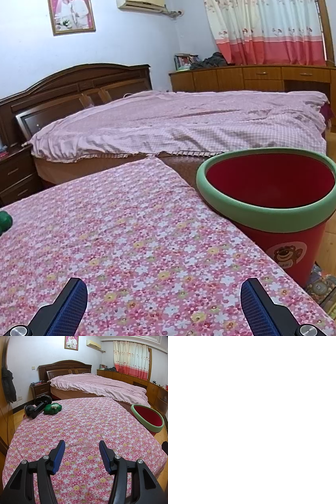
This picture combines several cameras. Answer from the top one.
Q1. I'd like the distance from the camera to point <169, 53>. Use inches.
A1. 141.1 inches

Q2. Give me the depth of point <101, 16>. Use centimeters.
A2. 253.5 centimeters

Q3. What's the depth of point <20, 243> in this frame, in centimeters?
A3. 34.3 centimeters

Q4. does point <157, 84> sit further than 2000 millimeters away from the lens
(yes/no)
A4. yes

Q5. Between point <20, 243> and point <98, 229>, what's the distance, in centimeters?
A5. 14.4 centimeters

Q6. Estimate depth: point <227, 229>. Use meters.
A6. 0.291 meters

